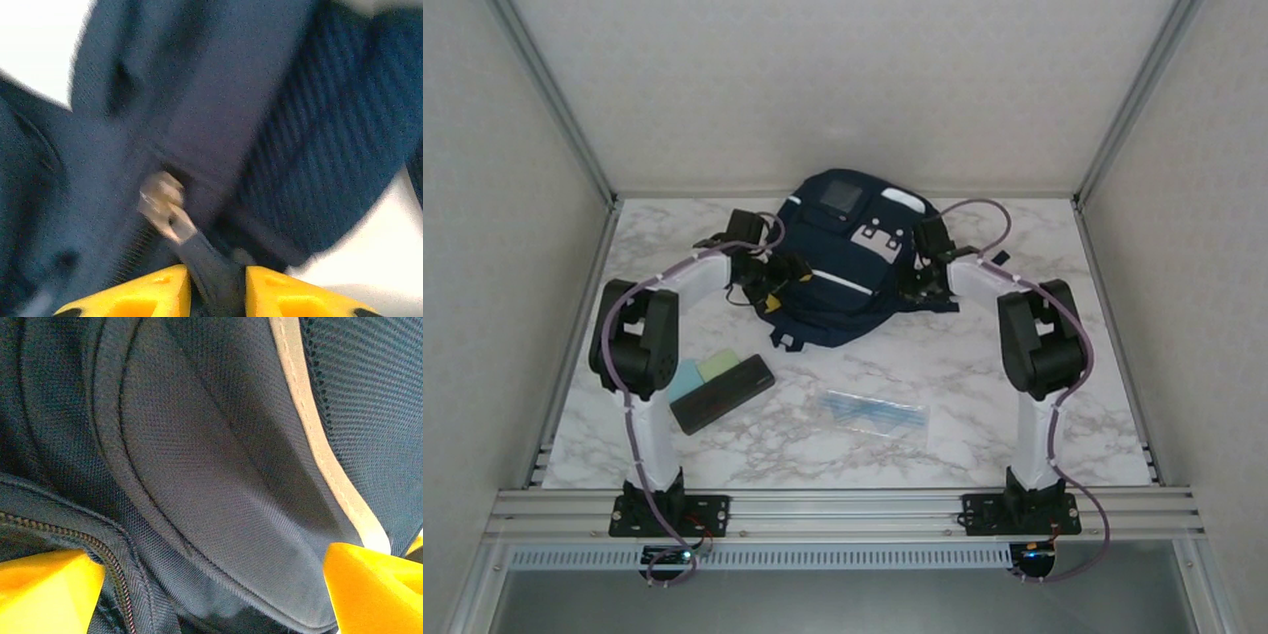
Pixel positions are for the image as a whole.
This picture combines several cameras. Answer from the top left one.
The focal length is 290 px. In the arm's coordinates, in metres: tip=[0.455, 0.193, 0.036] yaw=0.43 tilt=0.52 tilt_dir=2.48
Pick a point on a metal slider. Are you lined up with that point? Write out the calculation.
Metal slider: pixel (162, 196)
Going straight down, the gripper lands at: (218, 279)
Error right in the image ≈ -0.016 m
Error up in the image ≈ 0.027 m
Image right, in the arm's axes = (cos(yaw), sin(yaw)) = (cos(0.43), sin(0.43)) = (0.909, 0.417)
Image up, in the arm's axes = (-sin(yaw), cos(yaw)) = (-0.417, 0.909)
Move = error right × image right + error up × image up = -0.016 × (0.909, 0.417) + 0.027 × (-0.417, 0.909) = (-0.026, 0.018) m
New position = tip + move = (0.455, 0.193) + (-0.026, 0.018) = (0.429, 0.211) m
Length of the move = √((-0.026)² + 0.018²) = 0.032 m
Lined up (within 0.02 m)? 0.032 ≥ 0.02, so no
